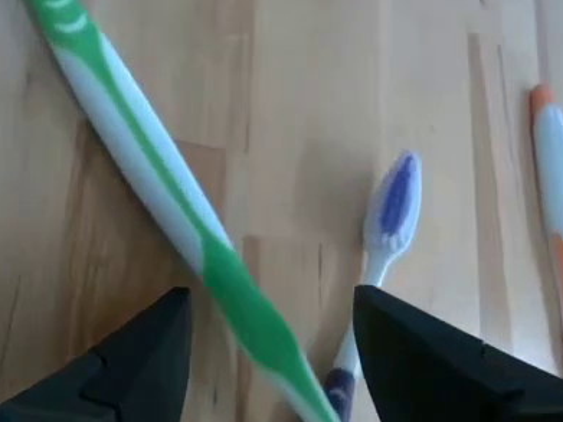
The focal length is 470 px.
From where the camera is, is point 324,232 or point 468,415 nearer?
point 468,415

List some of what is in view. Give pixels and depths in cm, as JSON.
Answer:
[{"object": "green-and-white toothbrush", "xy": [156, 167], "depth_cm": 10.1}]

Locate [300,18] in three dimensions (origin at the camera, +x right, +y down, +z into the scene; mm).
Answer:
(5, -57, 139)

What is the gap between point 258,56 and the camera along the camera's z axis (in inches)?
5.06

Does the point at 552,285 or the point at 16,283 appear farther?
the point at 552,285

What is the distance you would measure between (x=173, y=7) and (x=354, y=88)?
0.193 ft

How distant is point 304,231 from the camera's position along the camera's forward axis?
12.6 cm

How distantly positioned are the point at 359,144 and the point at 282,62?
33 mm

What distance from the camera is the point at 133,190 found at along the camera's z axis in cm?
10.3

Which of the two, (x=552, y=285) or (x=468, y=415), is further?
(x=552, y=285)

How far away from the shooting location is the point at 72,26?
0.098 metres

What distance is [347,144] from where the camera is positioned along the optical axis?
14.0cm

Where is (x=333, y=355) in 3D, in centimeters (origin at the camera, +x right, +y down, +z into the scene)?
(1.3, 3.8, 12.3)

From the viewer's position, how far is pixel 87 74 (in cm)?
9.8

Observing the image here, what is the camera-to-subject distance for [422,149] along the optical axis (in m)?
0.156

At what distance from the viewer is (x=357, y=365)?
12.6cm
